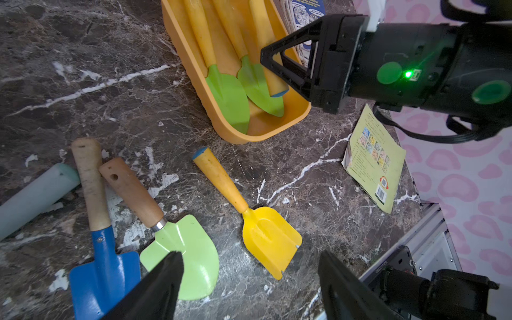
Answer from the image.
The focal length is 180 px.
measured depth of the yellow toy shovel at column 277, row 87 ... 8.5 inches
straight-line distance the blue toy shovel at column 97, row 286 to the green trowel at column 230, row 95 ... 10.6 inches
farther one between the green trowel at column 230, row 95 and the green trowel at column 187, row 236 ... the green trowel at column 230, row 95
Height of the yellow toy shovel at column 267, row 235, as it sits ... 1.3 inches
